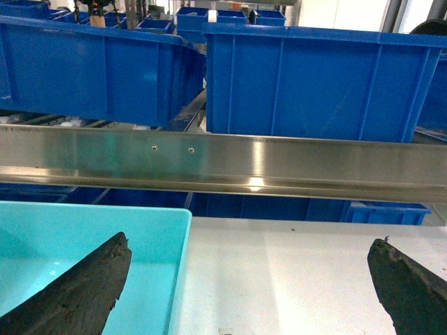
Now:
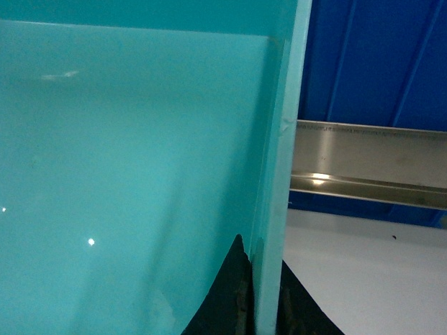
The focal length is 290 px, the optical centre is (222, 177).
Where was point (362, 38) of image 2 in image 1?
[242, 75]
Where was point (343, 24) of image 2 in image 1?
[229, 67]
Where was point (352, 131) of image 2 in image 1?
[246, 140]
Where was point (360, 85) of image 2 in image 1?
[247, 107]
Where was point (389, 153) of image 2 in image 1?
[275, 155]
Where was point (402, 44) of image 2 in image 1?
[267, 79]
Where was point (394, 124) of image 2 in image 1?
[273, 134]
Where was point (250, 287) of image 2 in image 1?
on the gripper
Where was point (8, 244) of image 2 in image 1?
out of view
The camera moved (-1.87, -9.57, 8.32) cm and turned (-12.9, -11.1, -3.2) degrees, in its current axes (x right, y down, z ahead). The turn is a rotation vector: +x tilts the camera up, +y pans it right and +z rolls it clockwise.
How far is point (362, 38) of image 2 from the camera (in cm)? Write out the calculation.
In image 1: (242, 75)
Lens distortion: small
Corrected for the turn = (242, 75) rotated by (12.9, 11.1, 3.2) degrees = (315, -9)
Shift in x = 315 - 362 = -47 px
Pixels from centre = 315 - 222 = 93 px
Depth = (focal length × move right - pixels from centre × move ahead) / shift = (290 × (-1.87) - 93 × 8.32) / (-47) = (-542.3 - 773.76) / (-47) = -1316.06 / (-47) = 28.0 cm
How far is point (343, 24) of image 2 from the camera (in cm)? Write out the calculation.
In image 1: (229, 67)
Lens distortion: small
Corrected for the turn = (229, 67) rotated by (12.9, 11.1, 3.2) degrees = (300, -19)
Shift in x = 300 - 343 = -43 px
Pixels from centre = 300 - 222 = 78 px
Depth = (focal length × move right - pixels from centre × move ahead) / shift = (290 × (-1.87) - 78 × 8.32) / (-43) = (-542.3 - 648.96) / (-43) = -1191.26 / (-43) = 27.7 cm
